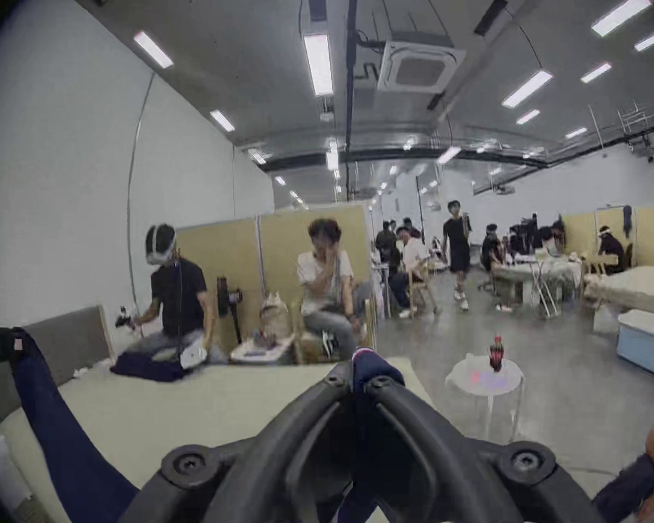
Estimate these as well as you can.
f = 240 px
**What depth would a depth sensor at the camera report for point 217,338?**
~2.04 metres

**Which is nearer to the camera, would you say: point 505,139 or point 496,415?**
point 496,415

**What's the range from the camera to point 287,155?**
~6.96 metres

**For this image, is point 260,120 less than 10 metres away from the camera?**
yes

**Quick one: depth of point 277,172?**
~6.85 metres

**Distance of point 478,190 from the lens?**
~6.90 metres

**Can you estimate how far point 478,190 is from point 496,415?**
~8.08 metres

